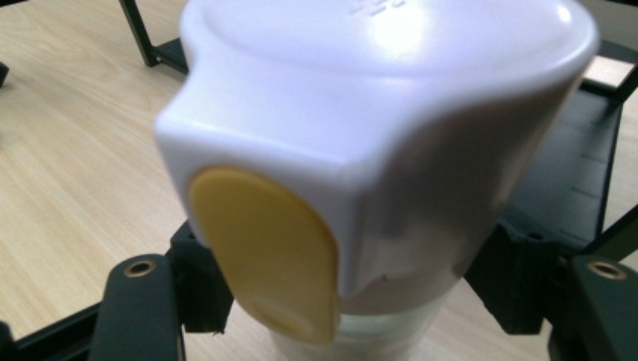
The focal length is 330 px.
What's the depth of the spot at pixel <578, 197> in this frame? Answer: About 186 millimeters.
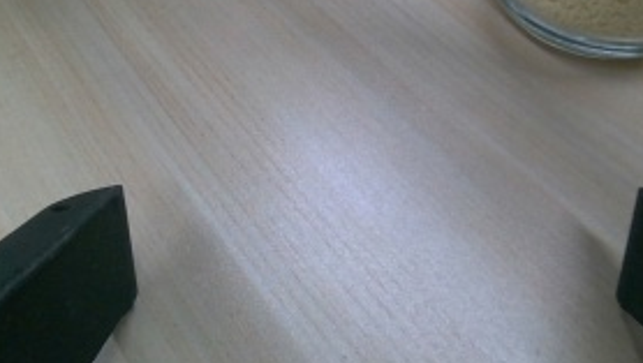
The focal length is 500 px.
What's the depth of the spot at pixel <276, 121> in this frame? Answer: About 151 millimeters.
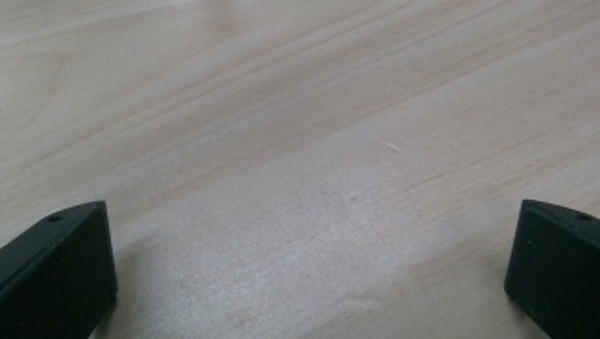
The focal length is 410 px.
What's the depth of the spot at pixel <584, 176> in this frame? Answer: About 152 millimeters.
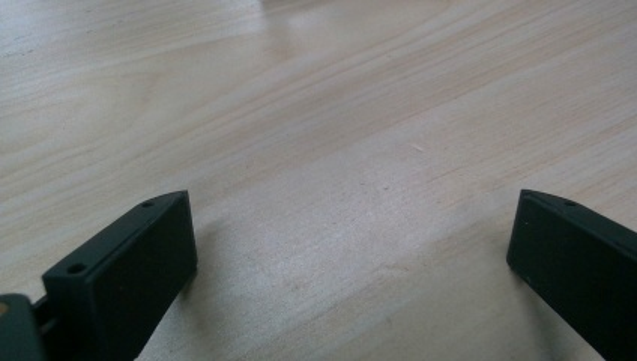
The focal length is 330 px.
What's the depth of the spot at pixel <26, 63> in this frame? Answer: About 173 millimeters.
